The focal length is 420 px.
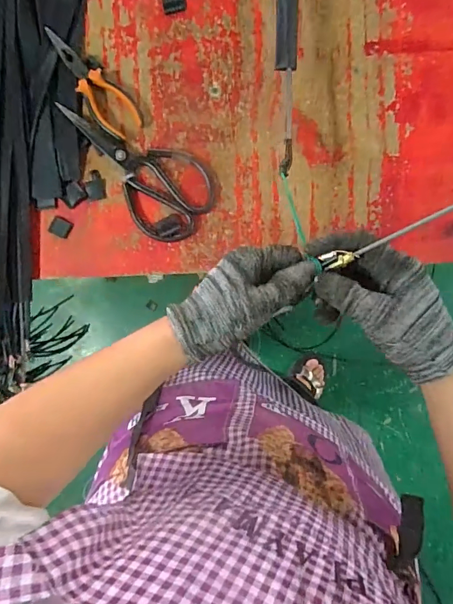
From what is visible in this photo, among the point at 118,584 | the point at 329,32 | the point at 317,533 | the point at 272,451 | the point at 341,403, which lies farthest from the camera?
the point at 341,403

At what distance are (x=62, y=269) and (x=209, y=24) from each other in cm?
36.8

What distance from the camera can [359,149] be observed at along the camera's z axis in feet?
1.72

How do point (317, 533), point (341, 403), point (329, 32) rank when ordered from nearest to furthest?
point (317, 533) < point (329, 32) < point (341, 403)

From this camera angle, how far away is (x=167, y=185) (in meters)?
0.55

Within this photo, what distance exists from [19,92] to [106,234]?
203 millimetres

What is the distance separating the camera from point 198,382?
22.68 inches

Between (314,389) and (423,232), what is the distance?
780 millimetres

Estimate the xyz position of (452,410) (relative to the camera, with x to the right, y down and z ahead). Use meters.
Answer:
(0.164, 0.078, 0.299)

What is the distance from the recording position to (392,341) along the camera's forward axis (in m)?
0.29

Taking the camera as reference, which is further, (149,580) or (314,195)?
(314,195)

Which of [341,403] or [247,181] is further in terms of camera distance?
[341,403]

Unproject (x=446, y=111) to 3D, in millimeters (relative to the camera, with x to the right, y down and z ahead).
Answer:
(274, -237, 510)

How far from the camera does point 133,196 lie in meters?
0.55

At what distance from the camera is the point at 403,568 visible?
1.348 feet

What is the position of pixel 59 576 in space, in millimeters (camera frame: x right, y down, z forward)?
(-85, 140, 222)

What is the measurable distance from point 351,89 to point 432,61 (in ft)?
0.34

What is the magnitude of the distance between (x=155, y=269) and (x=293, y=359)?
79.6 cm

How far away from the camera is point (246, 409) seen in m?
0.49

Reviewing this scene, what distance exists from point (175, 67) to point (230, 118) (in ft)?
0.32

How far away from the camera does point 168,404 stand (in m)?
0.53

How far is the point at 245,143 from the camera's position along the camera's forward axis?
1.759ft

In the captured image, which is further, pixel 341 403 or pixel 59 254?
pixel 341 403
